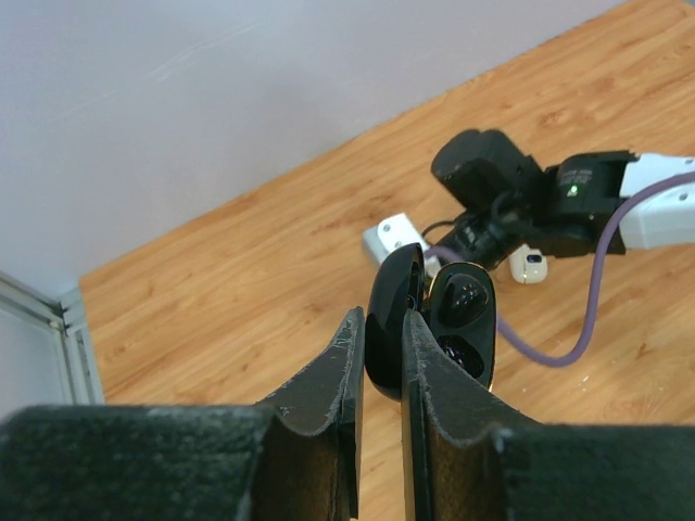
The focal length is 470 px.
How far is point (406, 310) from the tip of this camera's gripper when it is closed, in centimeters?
1.0

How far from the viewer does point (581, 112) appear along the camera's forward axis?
69.7 cm

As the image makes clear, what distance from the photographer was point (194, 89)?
0.593 m

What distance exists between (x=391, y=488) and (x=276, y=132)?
19.43 inches

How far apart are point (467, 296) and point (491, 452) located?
11.6 cm

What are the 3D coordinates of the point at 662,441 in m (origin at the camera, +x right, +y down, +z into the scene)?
(0.022, 0.013, 0.031)

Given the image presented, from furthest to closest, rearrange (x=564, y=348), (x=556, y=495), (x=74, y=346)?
1. (x=74, y=346)
2. (x=564, y=348)
3. (x=556, y=495)

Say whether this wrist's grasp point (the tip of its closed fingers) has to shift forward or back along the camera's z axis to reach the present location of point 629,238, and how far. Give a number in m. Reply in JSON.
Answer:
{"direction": "forward", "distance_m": 0.203}

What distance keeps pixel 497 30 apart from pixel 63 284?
76.9cm

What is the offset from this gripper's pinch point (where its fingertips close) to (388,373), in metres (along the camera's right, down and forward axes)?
(0.000, 0.014, -0.014)

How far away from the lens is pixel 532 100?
729mm

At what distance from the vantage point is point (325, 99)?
0.685m

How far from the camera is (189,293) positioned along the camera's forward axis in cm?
68.0

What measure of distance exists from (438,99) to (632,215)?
0.497 meters

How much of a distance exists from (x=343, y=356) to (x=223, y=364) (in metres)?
0.548

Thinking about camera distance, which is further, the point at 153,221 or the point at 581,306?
the point at 153,221

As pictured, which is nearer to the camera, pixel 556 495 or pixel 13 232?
pixel 556 495

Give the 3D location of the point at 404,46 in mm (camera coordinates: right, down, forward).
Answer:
(83, -310, 675)

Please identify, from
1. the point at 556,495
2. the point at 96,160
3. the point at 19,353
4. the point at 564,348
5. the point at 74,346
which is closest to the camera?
the point at 556,495

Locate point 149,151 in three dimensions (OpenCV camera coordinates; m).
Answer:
(-0.254, -0.141, 0.629)

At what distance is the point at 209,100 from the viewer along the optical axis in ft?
2.006

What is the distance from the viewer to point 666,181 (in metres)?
0.322

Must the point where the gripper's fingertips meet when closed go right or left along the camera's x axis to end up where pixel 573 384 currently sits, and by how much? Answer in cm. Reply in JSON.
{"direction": "right", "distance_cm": 24.4}

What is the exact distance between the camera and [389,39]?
0.656 m

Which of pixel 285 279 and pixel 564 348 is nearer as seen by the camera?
pixel 564 348

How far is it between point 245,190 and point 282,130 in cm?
11.6

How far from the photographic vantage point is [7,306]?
2.205 feet
